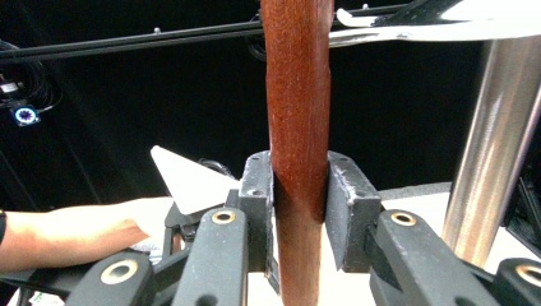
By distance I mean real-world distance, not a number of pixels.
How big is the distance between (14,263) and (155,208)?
0.258m

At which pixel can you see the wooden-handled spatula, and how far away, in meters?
(297, 128), 0.078 meters

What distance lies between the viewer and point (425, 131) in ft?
3.841

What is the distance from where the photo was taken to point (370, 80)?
105.3cm

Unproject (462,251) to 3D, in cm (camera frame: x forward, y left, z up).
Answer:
(10.8, -7.5, -3.9)

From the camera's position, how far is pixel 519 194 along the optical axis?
3.840ft

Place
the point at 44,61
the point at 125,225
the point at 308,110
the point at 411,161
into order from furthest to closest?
the point at 411,161 → the point at 44,61 → the point at 125,225 → the point at 308,110

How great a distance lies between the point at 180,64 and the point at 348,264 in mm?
1051

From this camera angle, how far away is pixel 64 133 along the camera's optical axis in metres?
1.142

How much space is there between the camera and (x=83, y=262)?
1.400ft

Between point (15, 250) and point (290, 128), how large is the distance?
0.513 m

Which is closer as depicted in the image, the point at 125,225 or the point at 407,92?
the point at 125,225

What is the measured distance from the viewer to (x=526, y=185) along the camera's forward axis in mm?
1155

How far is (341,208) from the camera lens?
77 mm

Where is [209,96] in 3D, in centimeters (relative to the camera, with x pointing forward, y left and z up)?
(105.6, 23.0, 21.6)

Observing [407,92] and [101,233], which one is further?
[407,92]

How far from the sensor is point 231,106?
107.6cm

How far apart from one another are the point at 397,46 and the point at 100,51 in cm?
101.6
